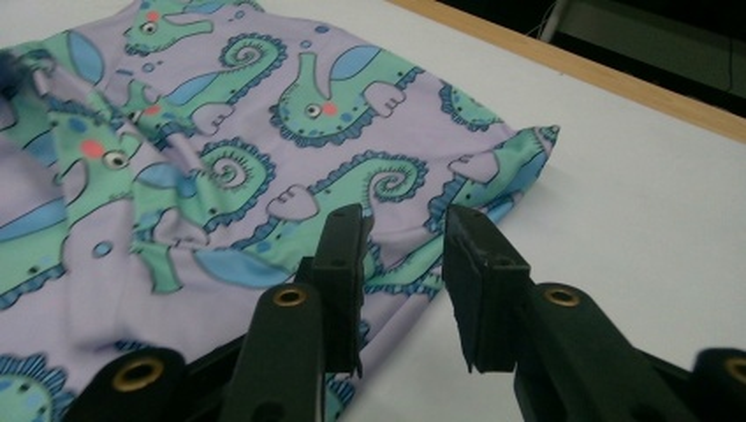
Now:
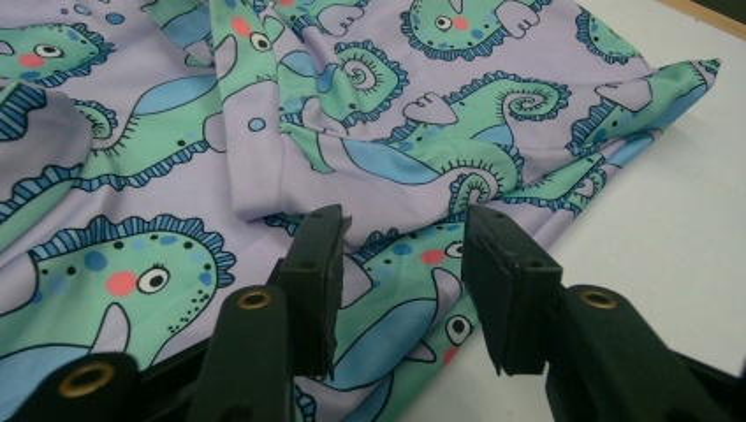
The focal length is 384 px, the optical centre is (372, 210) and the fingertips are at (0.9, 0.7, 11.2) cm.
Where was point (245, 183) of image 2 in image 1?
[82, 316]
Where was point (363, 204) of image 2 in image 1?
[207, 320]
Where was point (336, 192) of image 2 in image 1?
[177, 313]
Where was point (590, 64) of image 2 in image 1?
[454, 134]
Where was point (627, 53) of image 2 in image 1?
[488, 120]
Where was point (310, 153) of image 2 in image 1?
[159, 270]
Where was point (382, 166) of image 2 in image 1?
[236, 272]
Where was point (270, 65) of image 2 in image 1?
[125, 182]
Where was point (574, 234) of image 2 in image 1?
[429, 320]
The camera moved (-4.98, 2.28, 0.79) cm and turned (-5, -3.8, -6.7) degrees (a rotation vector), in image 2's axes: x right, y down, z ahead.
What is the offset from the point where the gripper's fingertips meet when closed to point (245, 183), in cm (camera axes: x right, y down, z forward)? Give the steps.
Same point in image 1: (82, 316)
Lens distortion: small
Without the rotation = (82, 316) rotated by (5, 3.8, 6.7) degrees = (117, 246)
Disparity in x = 117 - 245 = -128 px
Pixels from centre = 117 - 372 = -255 px
Depth = (focal length × move right - pixels from centre × move ahead) / disparity = (384 × (-4.98) - (-255) × 0.79) / (-128) = (-1912.32 - (-201.45)) / (-128) = -1710.87 / (-128) = 13.4 cm
Right of the camera = (x - centre x) × depth / focal length = (245 - 372) × 13.4 / 384 = -4.4 cm
Down from the camera = (y - centre y) × depth / focal length = (183 - 210) × 13.4 / 384 = -0.9 cm
From the fingertips = (right, down, depth) - fingertips = (-4.4, -0.9, 13.4) - (0.9, 0.7, 11.2) = (-5.3, -1.6, 2.2) cm
Between the fingers? no
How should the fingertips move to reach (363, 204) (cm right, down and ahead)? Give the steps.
Same point in image 1: (207, 320)
Lens distortion: small
Without the rotation = (207, 320) rotated by (5, 3.8, 6.7) degrees = (230, 265)
Disparity in x = 230 - 363 = -133 px
Pixels from centre = 230 - 372 = -142 px
Depth = (focal length × move right - pixels from centre × move ahead) / disparity = (384 × (-4.98) - (-142) × 0.79) / (-133) = (-1912.32 - (-112.18)) / (-133) = -1800.14 / (-133) = 13.5 cm
Right of the camera = (x - centre x) × depth / focal length = (363 - 372) × 13.5 / 384 = -0.3 cm
Down from the camera = (y - centre y) × depth / focal length = (204 - 210) × 13.5 / 384 = -0.2 cm
From the fingertips = (right, down, depth) - fingertips = (-0.3, -0.2, 13.5) - (0.9, 0.7, 11.2) = (-1.2, -0.9, 2.3) cm
Between the fingers? no
